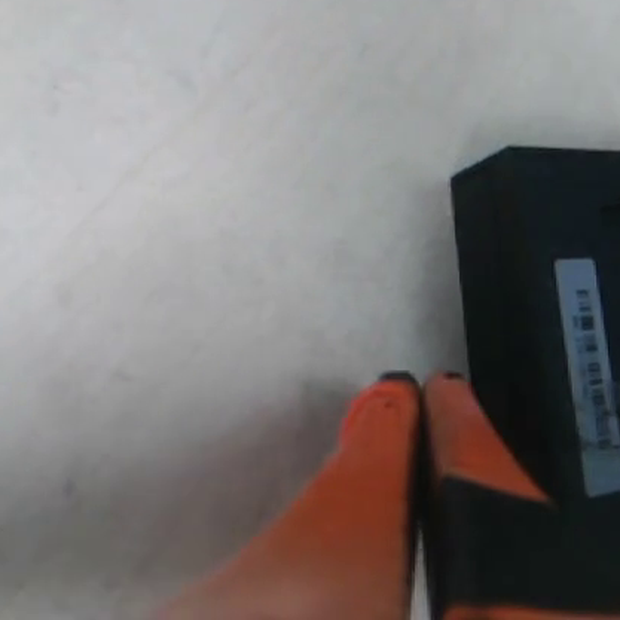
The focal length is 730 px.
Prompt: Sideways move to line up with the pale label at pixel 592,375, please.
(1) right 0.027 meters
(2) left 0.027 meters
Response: (1) right 0.027 meters

